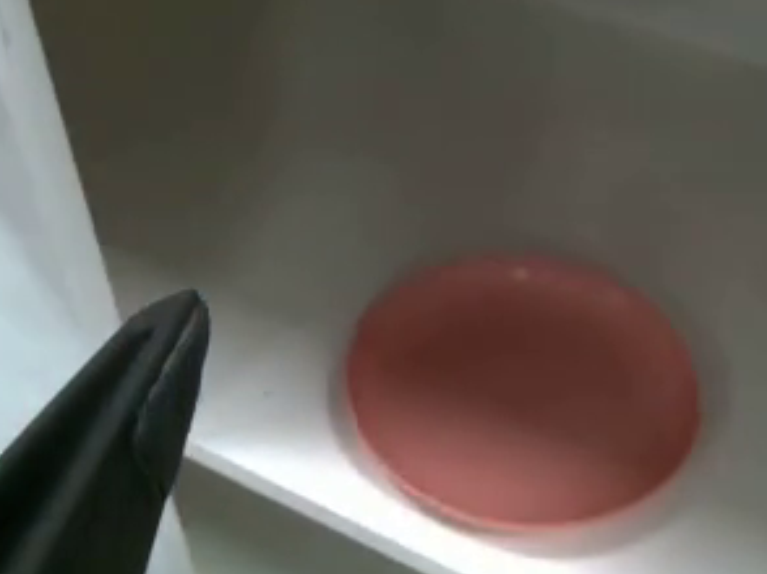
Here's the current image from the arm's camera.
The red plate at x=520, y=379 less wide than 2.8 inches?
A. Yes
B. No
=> B
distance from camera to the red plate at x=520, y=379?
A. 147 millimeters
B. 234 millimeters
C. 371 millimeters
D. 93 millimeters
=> C
